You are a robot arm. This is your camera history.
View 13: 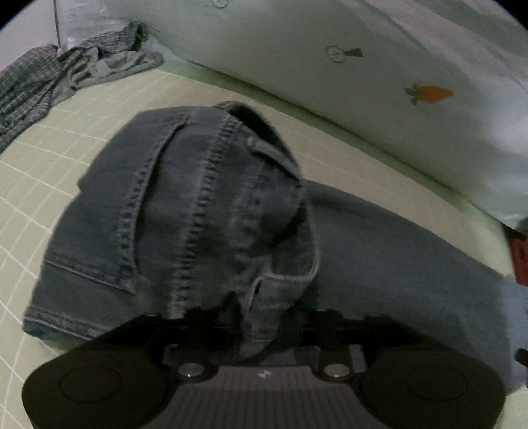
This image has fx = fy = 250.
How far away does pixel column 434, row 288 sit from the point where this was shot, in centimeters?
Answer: About 24.5 cm.
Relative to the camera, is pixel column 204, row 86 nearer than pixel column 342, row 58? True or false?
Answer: False.
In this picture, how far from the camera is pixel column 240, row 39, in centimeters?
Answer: That's 29.3 cm.
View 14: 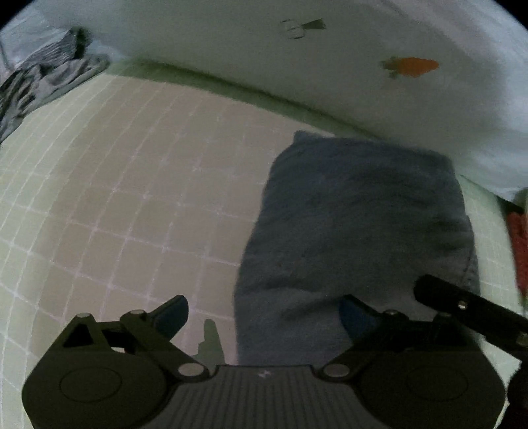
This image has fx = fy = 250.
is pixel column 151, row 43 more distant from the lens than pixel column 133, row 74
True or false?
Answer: False.
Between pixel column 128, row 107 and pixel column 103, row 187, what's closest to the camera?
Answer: The closer one is pixel column 103, row 187.
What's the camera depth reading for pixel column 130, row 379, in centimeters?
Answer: Roughly 5.0 cm.
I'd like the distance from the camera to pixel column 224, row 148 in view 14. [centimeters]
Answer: Estimated at 26.8 cm.
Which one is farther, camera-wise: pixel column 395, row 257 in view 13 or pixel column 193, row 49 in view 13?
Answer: That's pixel column 193, row 49 in view 13.
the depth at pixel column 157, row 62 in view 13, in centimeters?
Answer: Pixel column 157, row 62 in view 13 sits about 39.4 cm away.
